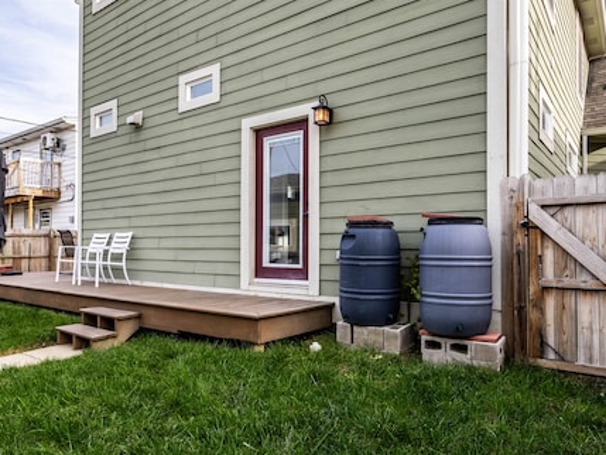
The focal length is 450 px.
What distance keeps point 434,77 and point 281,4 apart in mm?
1986

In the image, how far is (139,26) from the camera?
21.3ft

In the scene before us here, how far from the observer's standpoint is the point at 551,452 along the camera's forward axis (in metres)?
1.88

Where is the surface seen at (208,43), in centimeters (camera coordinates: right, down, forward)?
(-115, -221, 553)

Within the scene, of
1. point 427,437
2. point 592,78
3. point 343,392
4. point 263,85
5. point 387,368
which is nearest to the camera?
point 427,437

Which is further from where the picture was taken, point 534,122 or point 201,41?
point 201,41

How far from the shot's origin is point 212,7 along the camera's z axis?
5.52 metres

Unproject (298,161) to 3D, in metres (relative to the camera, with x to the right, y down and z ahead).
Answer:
(-0.05, -0.68, 4.75)

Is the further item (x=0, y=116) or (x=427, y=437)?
(x=0, y=116)

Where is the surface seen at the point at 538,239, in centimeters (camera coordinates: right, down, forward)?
(164, 9, 323)

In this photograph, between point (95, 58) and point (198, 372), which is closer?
point (198, 372)

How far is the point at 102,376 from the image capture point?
2.84 meters

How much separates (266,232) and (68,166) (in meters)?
12.7

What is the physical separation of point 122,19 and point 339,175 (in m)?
4.70

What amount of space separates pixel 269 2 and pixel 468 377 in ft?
13.8

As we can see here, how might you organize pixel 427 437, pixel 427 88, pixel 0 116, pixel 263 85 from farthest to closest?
1. pixel 0 116
2. pixel 263 85
3. pixel 427 88
4. pixel 427 437

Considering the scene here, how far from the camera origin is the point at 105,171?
22.8 feet

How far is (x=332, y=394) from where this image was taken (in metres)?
2.51

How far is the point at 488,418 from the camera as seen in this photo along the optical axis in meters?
2.23

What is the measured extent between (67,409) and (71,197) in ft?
46.8

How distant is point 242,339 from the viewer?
353cm

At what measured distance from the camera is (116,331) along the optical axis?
402 cm

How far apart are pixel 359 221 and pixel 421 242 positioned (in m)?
0.52
